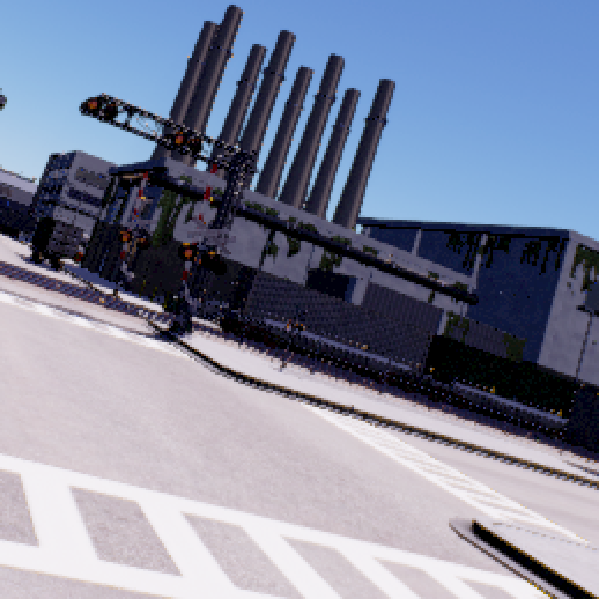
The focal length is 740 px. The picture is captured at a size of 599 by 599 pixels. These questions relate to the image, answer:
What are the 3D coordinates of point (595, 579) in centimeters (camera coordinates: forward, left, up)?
(1333, -455, -423)

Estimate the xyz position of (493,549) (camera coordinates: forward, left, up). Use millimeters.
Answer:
(13712, -3106, -3964)

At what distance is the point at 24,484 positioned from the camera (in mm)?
8195

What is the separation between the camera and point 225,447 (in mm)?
14060

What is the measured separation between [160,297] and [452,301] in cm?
2715

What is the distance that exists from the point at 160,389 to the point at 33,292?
1528 centimetres

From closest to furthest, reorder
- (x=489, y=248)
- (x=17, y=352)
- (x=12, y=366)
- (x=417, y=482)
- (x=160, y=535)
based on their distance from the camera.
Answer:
(x=160, y=535)
(x=12, y=366)
(x=17, y=352)
(x=417, y=482)
(x=489, y=248)

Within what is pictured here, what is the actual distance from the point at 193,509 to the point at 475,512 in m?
9.10

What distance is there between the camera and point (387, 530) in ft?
40.9

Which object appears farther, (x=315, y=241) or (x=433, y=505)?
(x=315, y=241)

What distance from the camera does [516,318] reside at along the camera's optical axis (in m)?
64.8

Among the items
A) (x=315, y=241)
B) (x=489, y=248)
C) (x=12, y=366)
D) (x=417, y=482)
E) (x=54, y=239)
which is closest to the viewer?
(x=12, y=366)

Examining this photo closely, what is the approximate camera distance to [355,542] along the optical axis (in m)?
11.1

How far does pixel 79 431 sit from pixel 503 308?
58.8 m

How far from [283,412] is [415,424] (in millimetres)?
9473

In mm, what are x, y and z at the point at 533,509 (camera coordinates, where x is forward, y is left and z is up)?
(20570, -5664, -4993)

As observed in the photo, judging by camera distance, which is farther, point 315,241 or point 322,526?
point 315,241

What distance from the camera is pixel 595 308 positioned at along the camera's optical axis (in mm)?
64183

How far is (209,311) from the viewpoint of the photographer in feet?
184

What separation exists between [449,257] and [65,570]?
69.9m

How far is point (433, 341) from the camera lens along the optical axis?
48.9 m

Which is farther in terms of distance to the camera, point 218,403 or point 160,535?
point 218,403

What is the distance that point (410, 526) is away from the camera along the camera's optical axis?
1341cm
